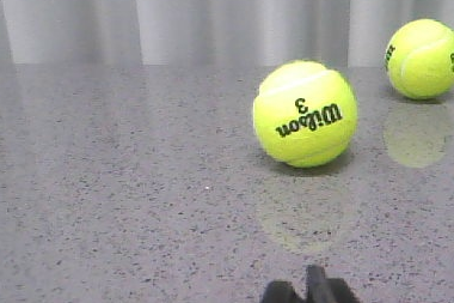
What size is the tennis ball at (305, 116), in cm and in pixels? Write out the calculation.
True size ≈ 6.7 cm
Edge pixels: (305, 61), (305, 167)
Size in pixels = 167 - 61 = 106 px
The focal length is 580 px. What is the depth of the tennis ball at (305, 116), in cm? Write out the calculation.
Depth = focal length * true size / size in pixels = 580 * 6.7 / 106 = 36.7 cm
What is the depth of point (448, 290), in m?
0.264
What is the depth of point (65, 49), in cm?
66.2
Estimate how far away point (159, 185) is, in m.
0.371
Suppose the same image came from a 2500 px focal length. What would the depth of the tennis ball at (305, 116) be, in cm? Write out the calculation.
Depth = focal length * true size / size in pixels = 2500 * 6.7 / 106 = 158.0 cm
